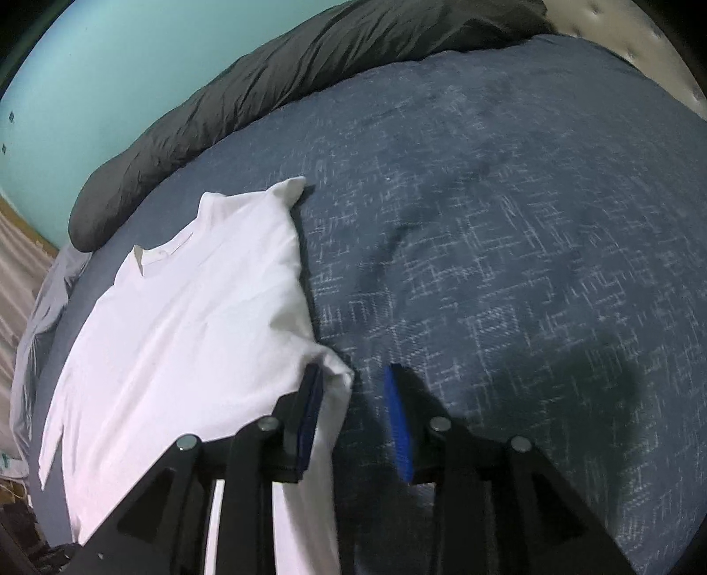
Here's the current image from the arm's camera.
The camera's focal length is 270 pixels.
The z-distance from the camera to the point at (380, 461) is 3.9 inches.
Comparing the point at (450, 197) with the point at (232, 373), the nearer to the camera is the point at (232, 373).
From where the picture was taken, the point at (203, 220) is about 10.3 inches away.
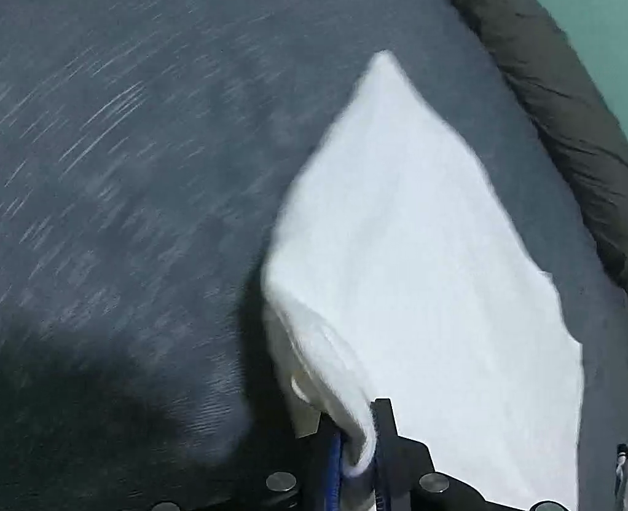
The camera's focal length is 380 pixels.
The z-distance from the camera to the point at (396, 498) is 2.5 inches.
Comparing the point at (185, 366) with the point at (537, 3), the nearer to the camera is the point at (185, 366).
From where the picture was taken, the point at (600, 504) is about 16.1 inches away.
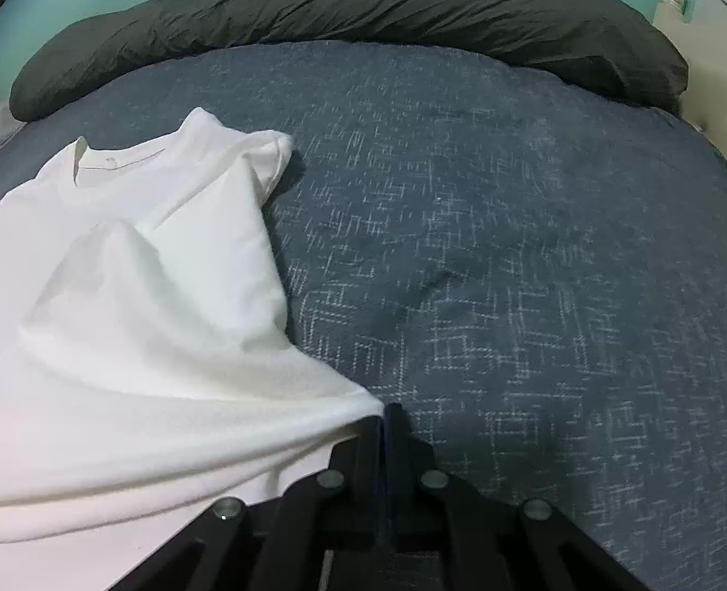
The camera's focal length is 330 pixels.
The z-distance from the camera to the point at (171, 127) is 11.1 inches.
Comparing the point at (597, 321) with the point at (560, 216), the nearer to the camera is the point at (597, 321).
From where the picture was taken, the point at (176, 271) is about 5.4 inches away.
